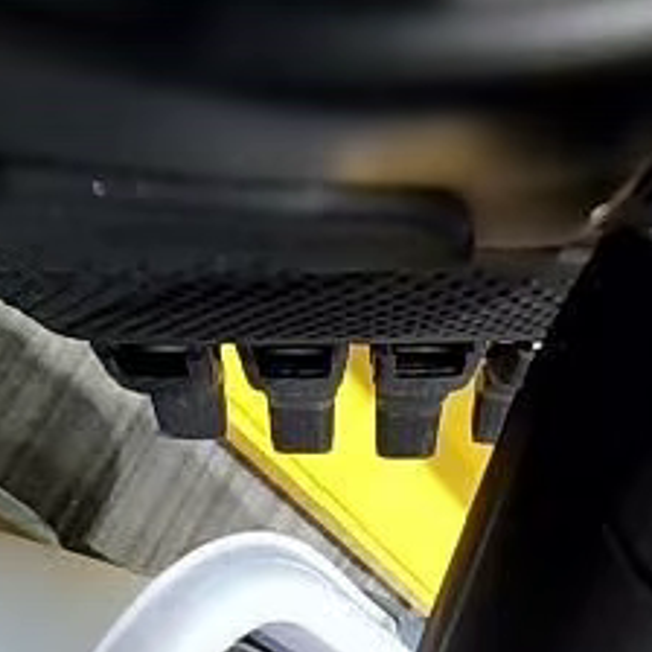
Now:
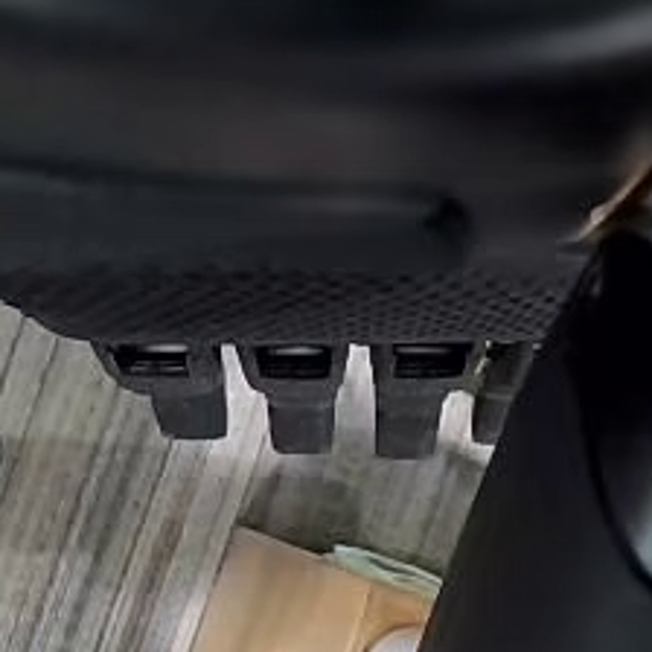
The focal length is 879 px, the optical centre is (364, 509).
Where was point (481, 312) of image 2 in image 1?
on the gripper
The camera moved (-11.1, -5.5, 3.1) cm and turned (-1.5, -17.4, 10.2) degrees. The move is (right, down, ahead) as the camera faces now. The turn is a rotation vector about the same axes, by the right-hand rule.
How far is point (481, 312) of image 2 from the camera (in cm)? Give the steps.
Match in image 1: it moves with the camera, so can't triangulate
Estimated depth ≈ 9.7 cm
